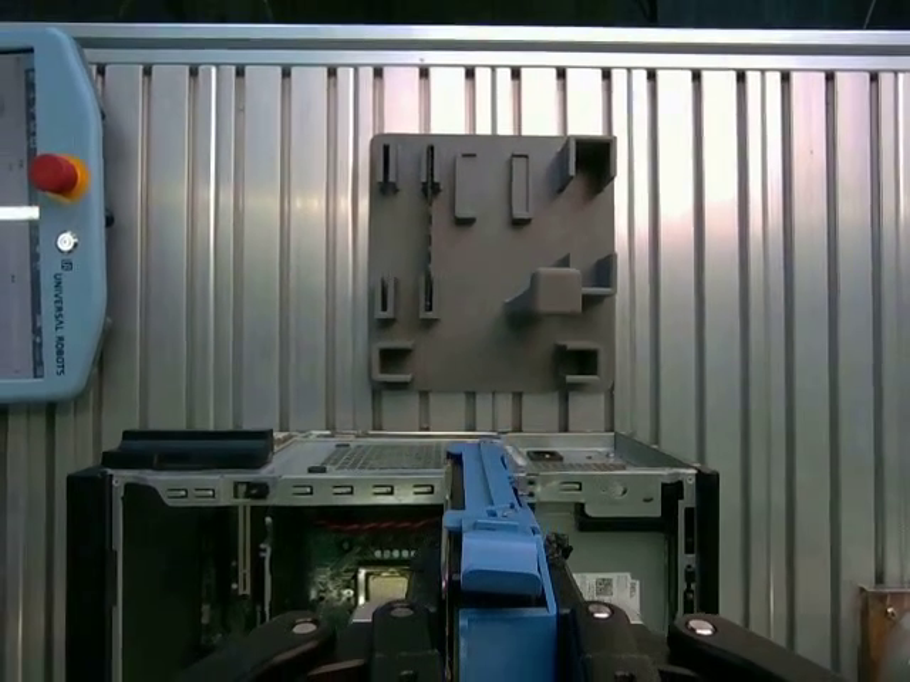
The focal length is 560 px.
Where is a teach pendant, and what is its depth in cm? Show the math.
Location: (43, 213)
Opposite edges: (54, 29), (54, 401)
Size in the image = 401 - 29 = 372 px
True size ≈ 29.0 cm
Distance from the camera = focal length × true size / size in the image = 560 × 29.0 / 372 = 43.7 cm
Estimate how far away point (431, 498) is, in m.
0.309
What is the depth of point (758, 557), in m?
0.484
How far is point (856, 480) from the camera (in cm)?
48.6
